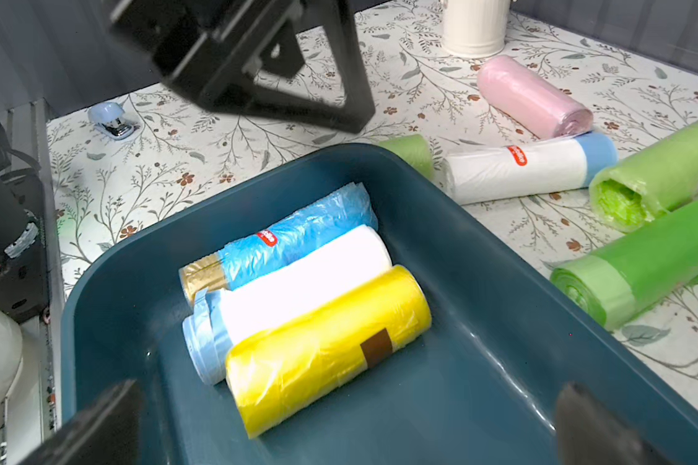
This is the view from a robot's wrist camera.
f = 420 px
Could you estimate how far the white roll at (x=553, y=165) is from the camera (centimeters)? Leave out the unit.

36.5

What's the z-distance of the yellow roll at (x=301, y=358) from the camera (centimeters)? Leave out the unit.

24.4

